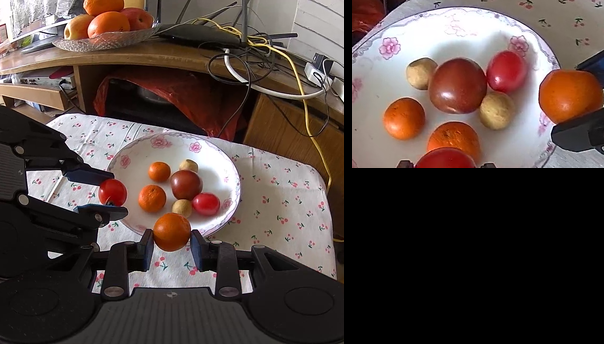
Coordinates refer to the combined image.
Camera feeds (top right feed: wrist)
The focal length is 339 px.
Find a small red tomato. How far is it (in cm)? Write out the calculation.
Location: (506, 72)
Edges: (500, 91), (513, 51)
Size in pixels = √((513 − 500)² + (91 − 51)²) = 42 px
True size ≈ 3.0 cm
Depth = focal length × true size / size in pixels = 339 × 3.0 / 42 = 24.2 cm
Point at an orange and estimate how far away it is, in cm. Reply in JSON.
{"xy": [571, 95], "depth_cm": 13.9}
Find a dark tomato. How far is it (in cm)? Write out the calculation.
Location: (457, 85)
Edges: (443, 112), (472, 60)
Size in pixels = √((472 − 443)² + (112 − 60)²) = 60 px
True size ≈ 4.0 cm
Depth = focal length × true size / size in pixels = 339 × 4.0 / 60 = 22.6 cm
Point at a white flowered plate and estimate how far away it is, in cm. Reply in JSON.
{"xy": [363, 121], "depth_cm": 25.6}
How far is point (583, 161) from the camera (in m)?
0.209
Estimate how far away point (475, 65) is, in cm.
23.1
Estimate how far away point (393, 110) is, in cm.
23.2
